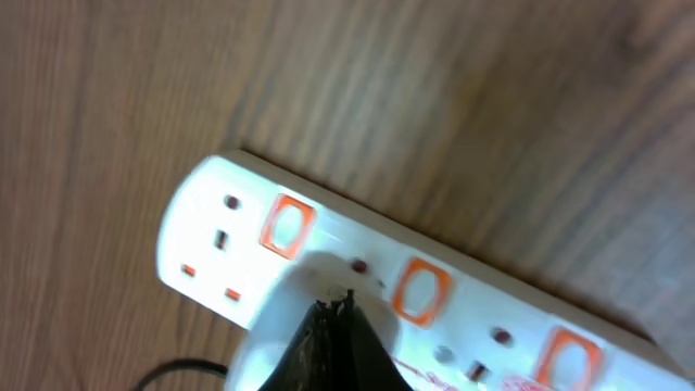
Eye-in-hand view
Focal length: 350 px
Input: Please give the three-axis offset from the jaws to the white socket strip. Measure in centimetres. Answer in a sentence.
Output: To bring the fingertips to the white socket strip, the gripper must move 5.2 cm right, 2.4 cm down and 1.8 cm forward.
